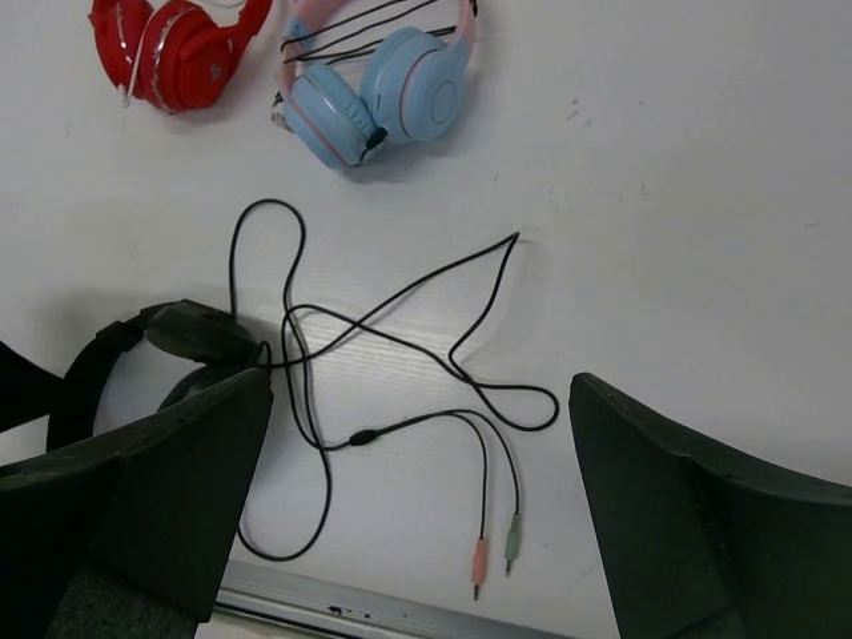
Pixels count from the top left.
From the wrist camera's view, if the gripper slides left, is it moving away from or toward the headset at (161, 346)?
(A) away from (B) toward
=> (B)
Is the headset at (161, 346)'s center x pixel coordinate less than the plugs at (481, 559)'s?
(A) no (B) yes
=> (B)
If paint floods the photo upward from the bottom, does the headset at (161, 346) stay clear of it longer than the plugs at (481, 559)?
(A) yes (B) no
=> (A)
